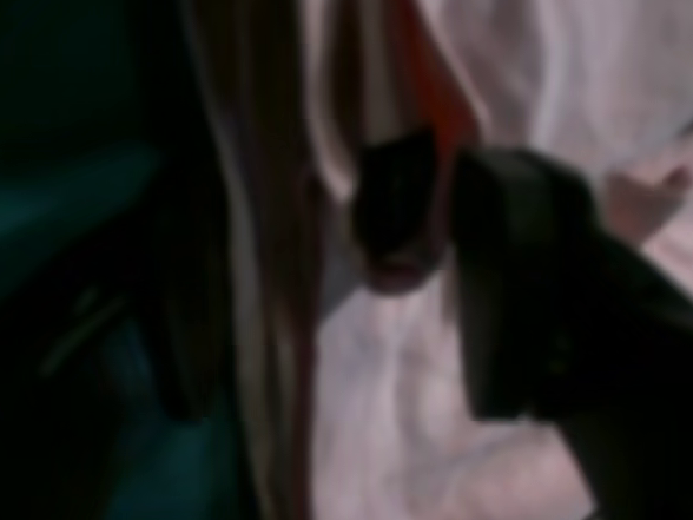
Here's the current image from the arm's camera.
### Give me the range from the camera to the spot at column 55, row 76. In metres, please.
0.096 metres or so.

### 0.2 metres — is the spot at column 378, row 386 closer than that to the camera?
yes

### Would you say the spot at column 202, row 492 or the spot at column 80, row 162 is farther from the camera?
Farther: the spot at column 202, row 492

